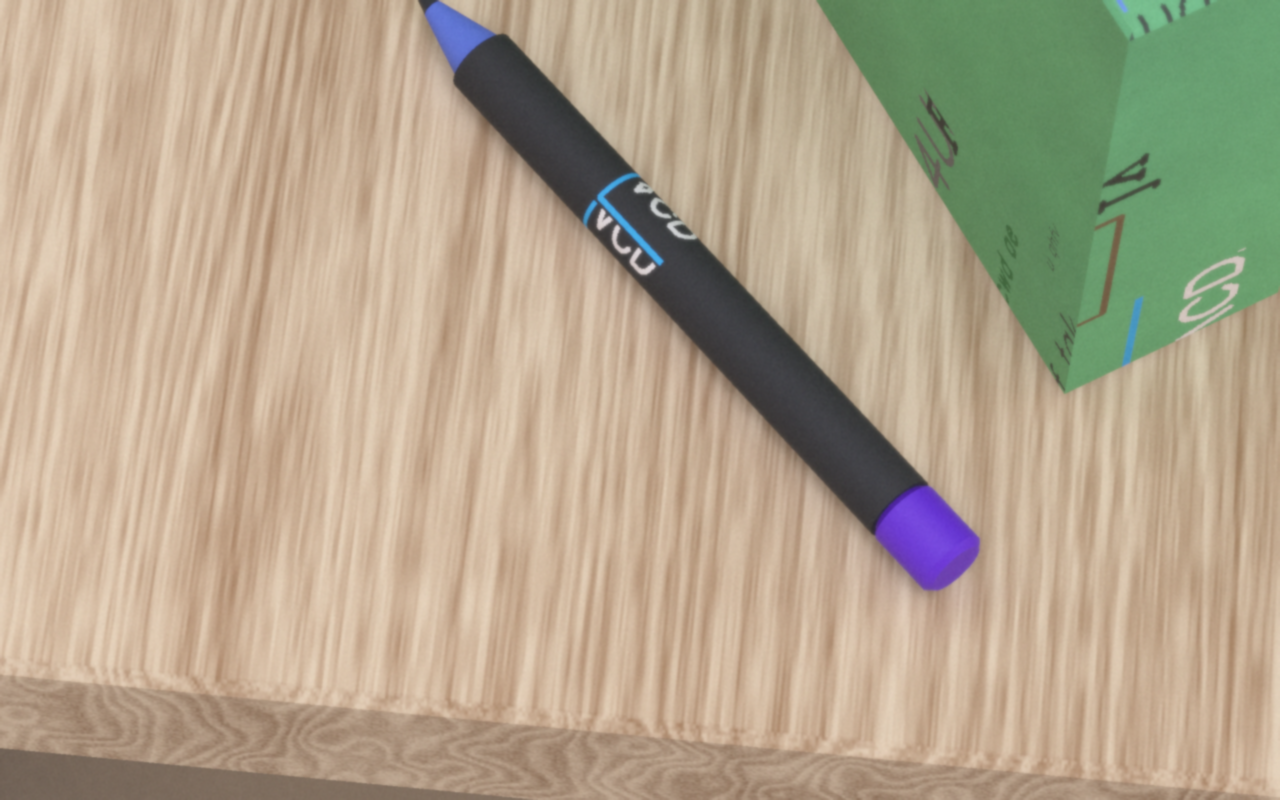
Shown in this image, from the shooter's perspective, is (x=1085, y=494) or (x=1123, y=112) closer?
(x=1123, y=112)

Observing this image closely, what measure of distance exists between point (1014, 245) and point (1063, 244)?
2.1 cm

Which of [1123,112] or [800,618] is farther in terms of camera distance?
[800,618]

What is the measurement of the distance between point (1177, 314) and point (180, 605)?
14.4cm

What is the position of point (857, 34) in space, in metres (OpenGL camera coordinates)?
(0.031, 0.052, -0.799)

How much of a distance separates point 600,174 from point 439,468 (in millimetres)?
48

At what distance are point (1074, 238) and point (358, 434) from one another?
10.5 centimetres

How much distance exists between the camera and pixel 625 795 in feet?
2.56

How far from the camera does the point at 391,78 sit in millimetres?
804

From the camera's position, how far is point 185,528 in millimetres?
772

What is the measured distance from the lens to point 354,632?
765 millimetres

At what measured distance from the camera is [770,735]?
2.493 feet

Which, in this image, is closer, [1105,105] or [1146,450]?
[1105,105]

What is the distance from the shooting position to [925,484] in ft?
2.52

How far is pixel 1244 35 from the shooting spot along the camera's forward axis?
27.99 inches

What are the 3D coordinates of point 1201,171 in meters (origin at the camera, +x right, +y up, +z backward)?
(0.074, 0.030, -0.740)

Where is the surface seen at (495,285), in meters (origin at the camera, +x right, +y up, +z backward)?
(-0.020, 0.016, -0.790)

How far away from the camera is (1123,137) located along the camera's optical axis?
71.9cm

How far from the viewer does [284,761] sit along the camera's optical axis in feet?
2.56

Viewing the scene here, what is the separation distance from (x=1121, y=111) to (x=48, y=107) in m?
0.17

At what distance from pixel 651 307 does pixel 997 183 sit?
0.05 metres
